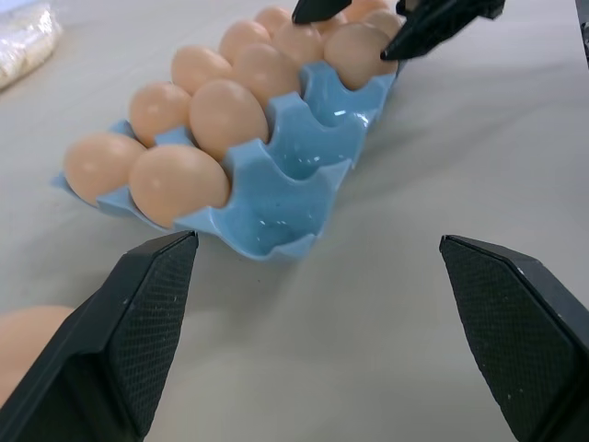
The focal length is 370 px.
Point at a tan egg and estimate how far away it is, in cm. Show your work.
Position in the image: (197, 64)
Opposite edges: (172, 77), (220, 55)
Span in pixels = √((220 − 172)² + (77 − 55)²) = 53 px
Actual span ≈ 3.2 cm
Depth = focal length × actual span ÷ span in pixels = 370 × 3.2 ÷ 53 = 22.3 cm
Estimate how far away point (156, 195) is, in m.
0.154
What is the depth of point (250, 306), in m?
0.159
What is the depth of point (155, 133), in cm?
19.2
